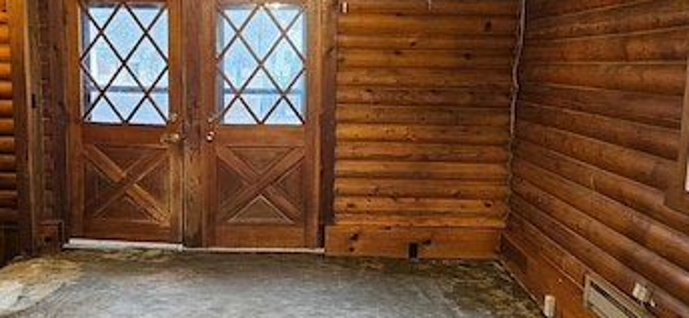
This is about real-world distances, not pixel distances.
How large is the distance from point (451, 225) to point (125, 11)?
9.31ft

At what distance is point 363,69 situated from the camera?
17.1 ft

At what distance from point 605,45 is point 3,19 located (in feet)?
13.6

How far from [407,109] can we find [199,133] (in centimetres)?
153

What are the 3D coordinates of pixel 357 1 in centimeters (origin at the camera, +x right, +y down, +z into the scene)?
(8, -112, 516)

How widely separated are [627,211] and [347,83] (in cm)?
242

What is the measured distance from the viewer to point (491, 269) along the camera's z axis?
510 cm

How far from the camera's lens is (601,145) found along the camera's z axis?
11.9 feet

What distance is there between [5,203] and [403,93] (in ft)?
10.3

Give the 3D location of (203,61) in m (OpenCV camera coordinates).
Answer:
(-1.03, -0.71, 5.15)

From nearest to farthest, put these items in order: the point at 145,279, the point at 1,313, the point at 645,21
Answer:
the point at 645,21 < the point at 1,313 < the point at 145,279

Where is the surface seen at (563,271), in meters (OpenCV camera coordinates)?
(1.17, 0.61, 3.96)

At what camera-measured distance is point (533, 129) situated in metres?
4.81

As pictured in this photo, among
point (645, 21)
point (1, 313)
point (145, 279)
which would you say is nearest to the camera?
point (645, 21)

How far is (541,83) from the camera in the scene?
4.67 meters

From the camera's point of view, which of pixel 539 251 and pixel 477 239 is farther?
pixel 477 239

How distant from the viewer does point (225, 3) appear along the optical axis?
5127mm

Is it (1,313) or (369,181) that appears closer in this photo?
(1,313)

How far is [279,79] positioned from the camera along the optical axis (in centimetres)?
524

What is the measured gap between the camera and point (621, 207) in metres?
3.37

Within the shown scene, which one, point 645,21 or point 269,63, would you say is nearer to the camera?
point 645,21

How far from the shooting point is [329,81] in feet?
17.1

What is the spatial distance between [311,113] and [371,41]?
2.21 ft
